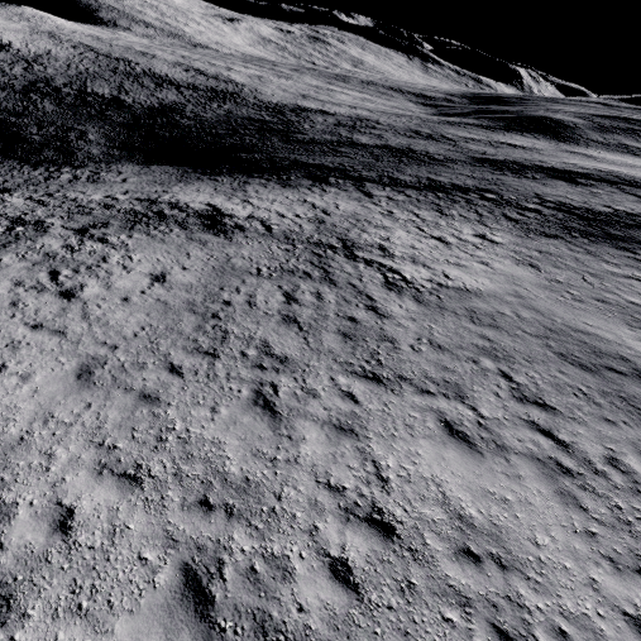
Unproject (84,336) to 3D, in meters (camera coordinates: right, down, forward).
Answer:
(-6.22, 0.44, 10.36)

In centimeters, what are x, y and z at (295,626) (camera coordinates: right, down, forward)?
(-32, 380, 490)

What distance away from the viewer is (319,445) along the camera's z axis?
778 centimetres

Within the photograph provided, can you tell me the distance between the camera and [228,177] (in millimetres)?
37532

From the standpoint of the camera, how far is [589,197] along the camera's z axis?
34.2 metres

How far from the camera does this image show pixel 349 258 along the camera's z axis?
60.9 feet

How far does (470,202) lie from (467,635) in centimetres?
3091

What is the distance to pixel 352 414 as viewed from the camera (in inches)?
345

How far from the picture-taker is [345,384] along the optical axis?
972 cm

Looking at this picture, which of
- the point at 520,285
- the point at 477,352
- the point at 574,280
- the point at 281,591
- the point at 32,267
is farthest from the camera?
the point at 574,280

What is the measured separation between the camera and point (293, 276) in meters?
16.0

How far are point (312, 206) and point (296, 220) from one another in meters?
4.22

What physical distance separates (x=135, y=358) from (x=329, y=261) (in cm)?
1029

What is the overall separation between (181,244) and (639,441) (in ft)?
57.8

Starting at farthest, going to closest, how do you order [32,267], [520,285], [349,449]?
[520,285], [32,267], [349,449]

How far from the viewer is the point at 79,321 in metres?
11.1

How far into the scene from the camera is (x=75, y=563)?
17.0 feet

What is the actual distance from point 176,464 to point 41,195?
3107 centimetres

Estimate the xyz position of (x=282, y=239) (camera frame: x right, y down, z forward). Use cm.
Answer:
(-196, -406, 2046)

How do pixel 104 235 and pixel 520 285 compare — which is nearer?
pixel 520 285

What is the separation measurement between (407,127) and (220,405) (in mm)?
70985

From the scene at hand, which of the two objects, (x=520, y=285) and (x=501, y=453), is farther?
(x=520, y=285)

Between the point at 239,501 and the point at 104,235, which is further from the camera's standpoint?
the point at 104,235
